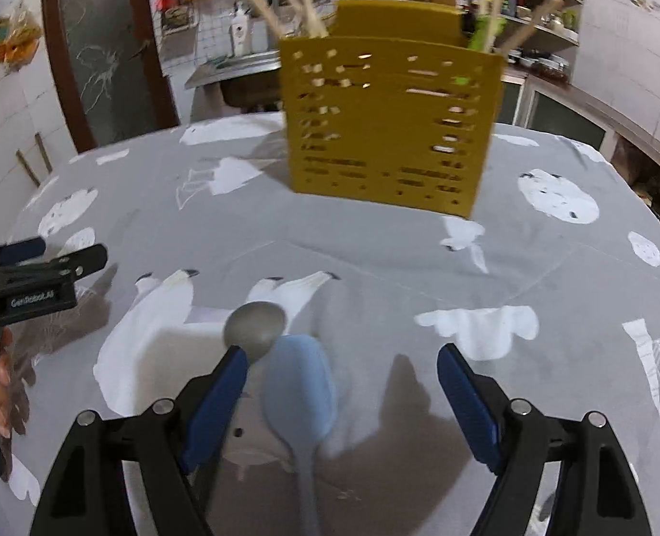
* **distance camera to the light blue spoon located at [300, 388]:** 13.4 centimeters
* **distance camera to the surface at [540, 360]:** 13.1 centimeters
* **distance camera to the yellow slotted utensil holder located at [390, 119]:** 18.0 centimeters
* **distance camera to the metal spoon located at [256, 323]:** 16.0 centimeters
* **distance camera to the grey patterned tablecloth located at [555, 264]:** 17.6 centimeters
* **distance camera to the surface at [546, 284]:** 16.5 centimeters
